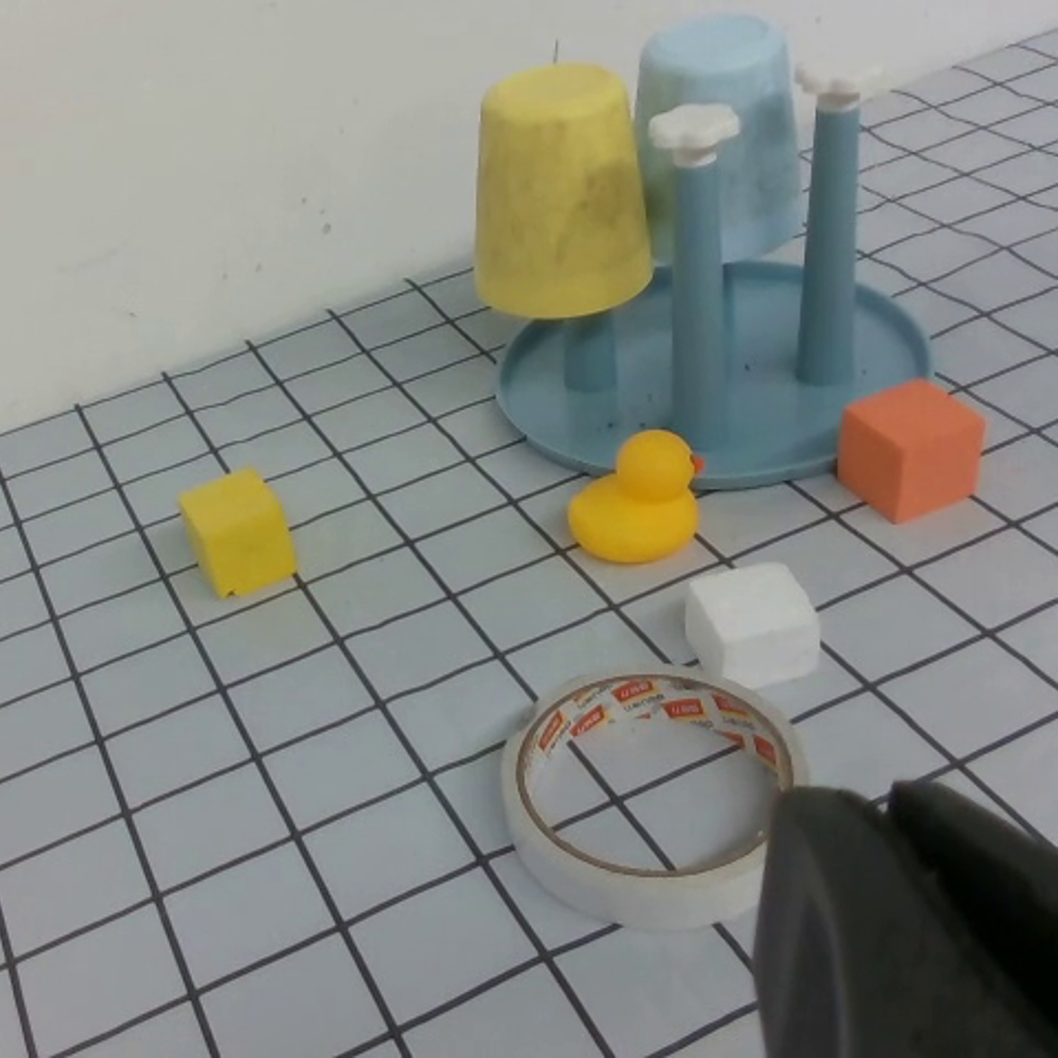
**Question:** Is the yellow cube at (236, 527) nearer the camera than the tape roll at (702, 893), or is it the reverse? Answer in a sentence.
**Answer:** For the yellow cube at (236, 527) versus the tape roll at (702, 893), closer to the camera is the tape roll.

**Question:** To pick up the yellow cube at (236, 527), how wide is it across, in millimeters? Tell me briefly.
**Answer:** The yellow cube at (236, 527) measures 37 mm across.

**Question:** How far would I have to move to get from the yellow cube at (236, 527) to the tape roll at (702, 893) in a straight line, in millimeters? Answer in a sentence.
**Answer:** The yellow cube at (236, 527) and the tape roll at (702, 893) sit about 231 mm from each other.

